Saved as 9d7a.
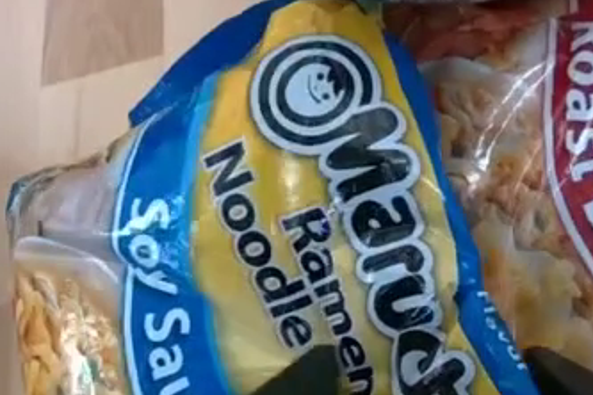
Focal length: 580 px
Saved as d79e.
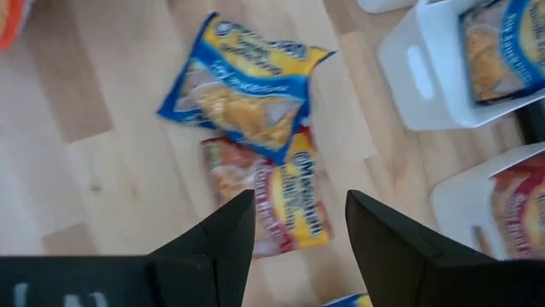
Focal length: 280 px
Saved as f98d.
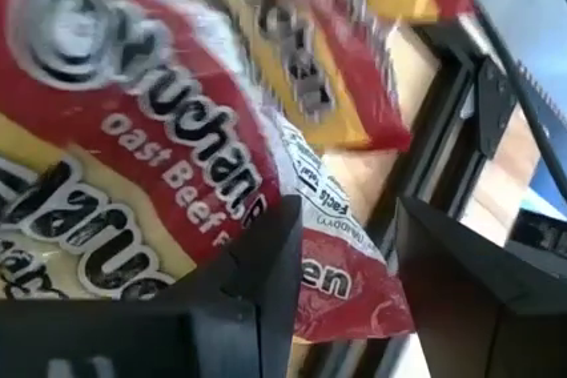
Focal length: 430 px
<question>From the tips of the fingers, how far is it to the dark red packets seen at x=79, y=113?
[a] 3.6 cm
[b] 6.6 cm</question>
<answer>[b] 6.6 cm</answer>
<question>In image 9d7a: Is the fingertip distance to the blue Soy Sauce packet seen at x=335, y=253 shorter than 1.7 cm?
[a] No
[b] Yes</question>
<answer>[a] No</answer>
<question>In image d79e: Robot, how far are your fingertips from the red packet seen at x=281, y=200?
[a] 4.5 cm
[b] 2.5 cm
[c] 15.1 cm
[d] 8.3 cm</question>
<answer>[c] 15.1 cm</answer>
